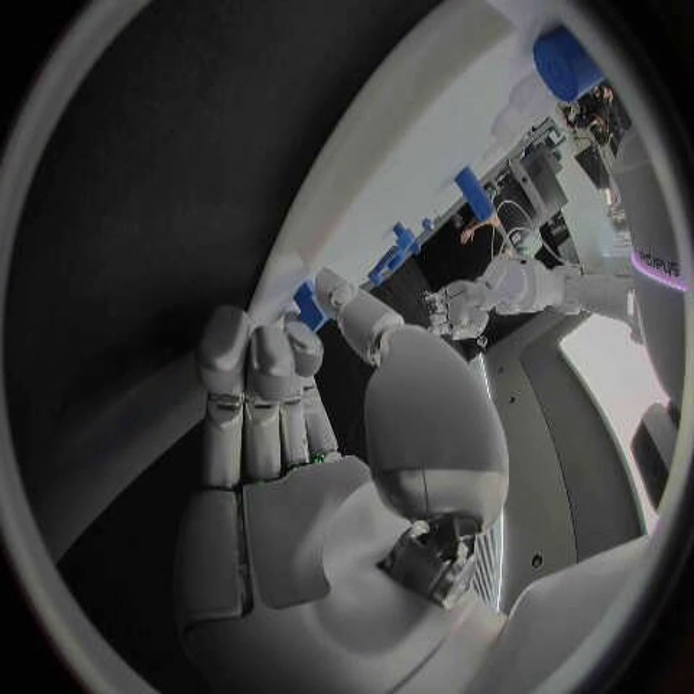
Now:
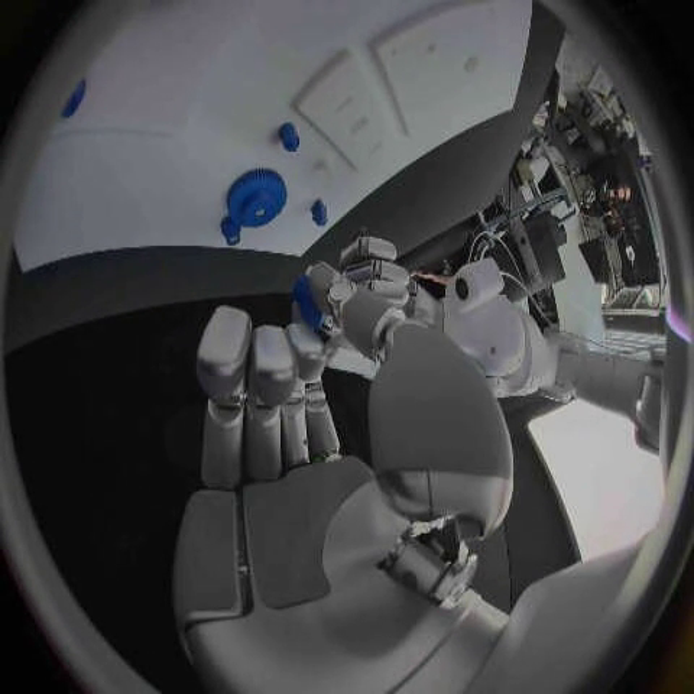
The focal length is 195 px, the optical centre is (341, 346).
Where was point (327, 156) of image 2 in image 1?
[429, 217]
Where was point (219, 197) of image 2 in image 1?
[377, 260]
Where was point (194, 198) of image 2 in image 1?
[368, 266]
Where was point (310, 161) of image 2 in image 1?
[421, 223]
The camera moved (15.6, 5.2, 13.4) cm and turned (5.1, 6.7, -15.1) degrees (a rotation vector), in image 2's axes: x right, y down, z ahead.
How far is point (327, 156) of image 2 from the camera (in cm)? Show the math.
Same point in image 1: (429, 217)
Lens distortion: too large to triangulate
Depth by eye ≈ 16.1 cm
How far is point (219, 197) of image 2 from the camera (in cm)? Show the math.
Same point in image 1: (377, 260)
Lens distortion: too large to triangulate
Depth by eye ≈ 14.2 cm
